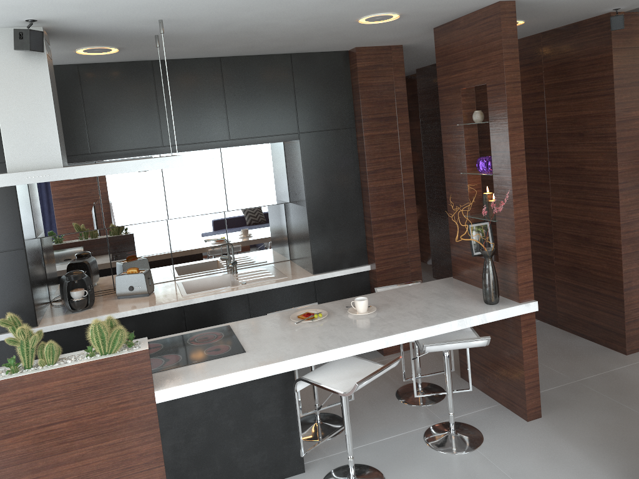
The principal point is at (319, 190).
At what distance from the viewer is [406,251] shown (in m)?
4.63

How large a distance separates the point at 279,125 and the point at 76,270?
6.17ft

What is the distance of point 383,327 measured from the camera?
3162mm

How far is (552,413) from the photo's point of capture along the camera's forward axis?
349 cm

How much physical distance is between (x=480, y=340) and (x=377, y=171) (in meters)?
1.82

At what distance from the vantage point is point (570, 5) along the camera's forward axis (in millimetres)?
3541

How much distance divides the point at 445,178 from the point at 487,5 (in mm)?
1211

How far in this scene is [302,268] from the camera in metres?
4.78

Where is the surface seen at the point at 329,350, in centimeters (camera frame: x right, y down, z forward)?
(5, 85, 291)

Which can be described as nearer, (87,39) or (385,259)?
(87,39)

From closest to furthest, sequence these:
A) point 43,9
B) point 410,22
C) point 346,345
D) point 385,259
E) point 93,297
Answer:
point 43,9
point 346,345
point 410,22
point 93,297
point 385,259

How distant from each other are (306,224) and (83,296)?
5.85 feet

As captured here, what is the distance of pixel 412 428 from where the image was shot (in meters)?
3.47

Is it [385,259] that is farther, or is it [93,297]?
[385,259]

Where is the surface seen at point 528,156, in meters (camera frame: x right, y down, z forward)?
(1.87, -0.30, 4.92)

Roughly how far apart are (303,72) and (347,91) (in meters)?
0.41

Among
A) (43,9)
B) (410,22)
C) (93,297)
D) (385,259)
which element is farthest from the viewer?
(385,259)

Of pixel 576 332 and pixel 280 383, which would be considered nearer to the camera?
pixel 280 383

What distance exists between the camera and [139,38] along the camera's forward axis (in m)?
3.20

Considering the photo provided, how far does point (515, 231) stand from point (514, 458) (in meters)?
1.27

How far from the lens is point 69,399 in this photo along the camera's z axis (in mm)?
2529

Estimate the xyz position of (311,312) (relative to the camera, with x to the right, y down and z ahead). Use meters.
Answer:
(-0.05, 0.78, 3.52)

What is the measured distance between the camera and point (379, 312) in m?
3.44
